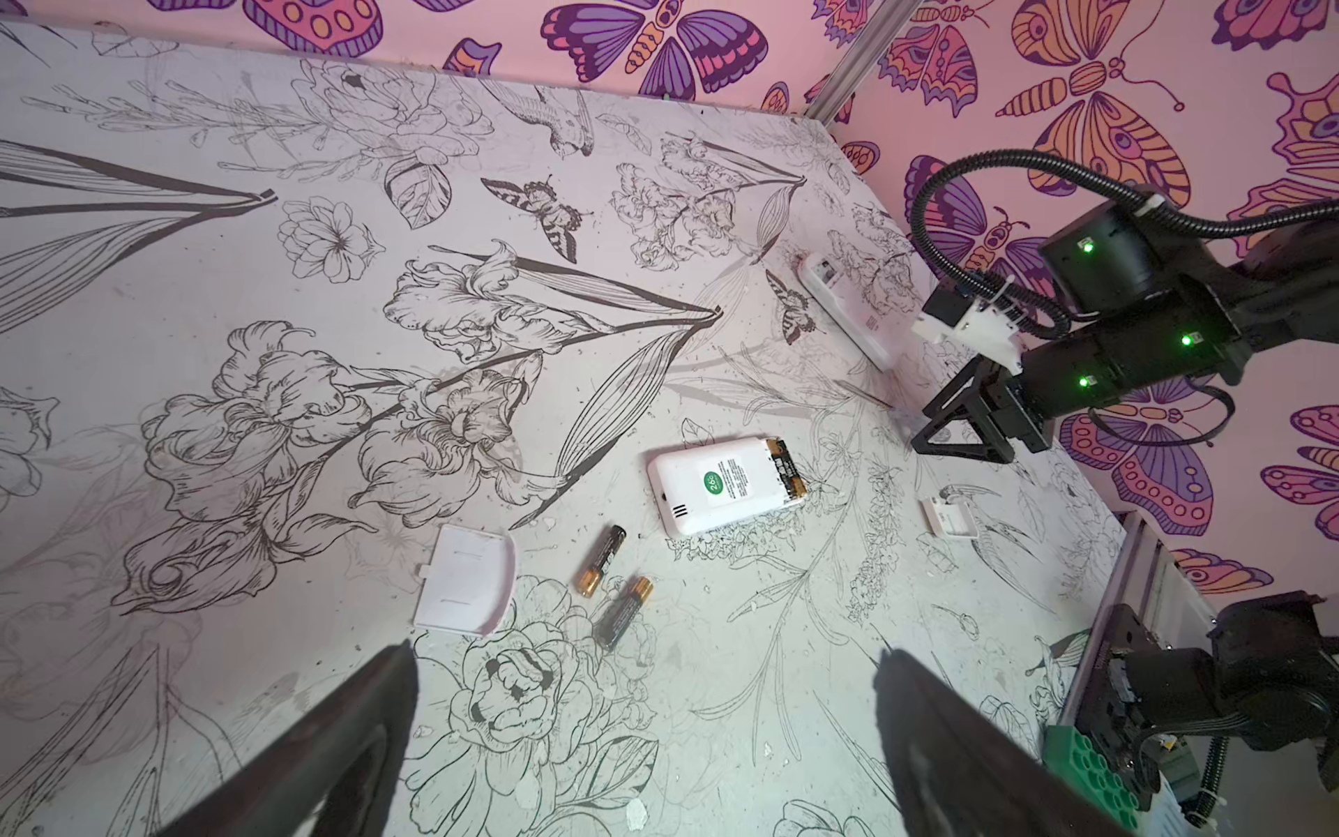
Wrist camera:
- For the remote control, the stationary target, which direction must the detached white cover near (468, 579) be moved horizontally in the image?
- Right.
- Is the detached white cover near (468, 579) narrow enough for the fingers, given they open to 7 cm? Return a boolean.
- True
